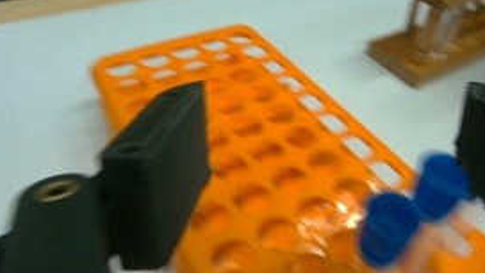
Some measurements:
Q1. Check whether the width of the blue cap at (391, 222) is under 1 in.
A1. yes

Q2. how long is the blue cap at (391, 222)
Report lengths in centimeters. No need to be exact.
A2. close to 2 cm

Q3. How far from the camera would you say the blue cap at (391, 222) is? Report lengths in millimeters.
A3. Its depth is about 106 mm.

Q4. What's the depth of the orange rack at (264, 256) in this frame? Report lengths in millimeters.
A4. 164 mm from the camera.

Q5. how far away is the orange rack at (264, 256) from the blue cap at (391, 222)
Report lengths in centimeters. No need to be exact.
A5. It comes to 8 cm.

